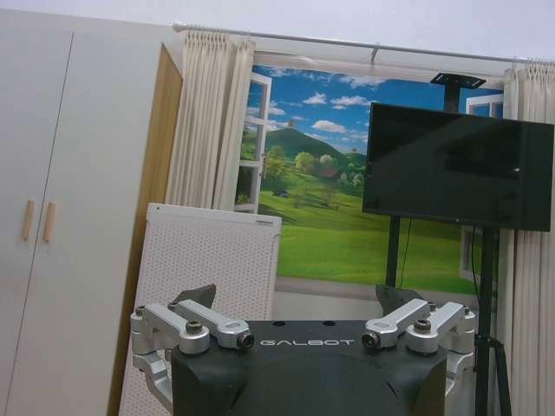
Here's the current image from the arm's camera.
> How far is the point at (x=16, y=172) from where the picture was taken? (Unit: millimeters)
1446 mm
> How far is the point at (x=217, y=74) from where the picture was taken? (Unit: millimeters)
1871 mm
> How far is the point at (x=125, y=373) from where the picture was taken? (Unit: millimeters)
1424 mm
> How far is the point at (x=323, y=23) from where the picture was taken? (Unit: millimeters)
2078 mm
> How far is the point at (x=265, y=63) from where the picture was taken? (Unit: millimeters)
2026 mm
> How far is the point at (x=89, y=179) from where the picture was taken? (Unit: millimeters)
1451 mm
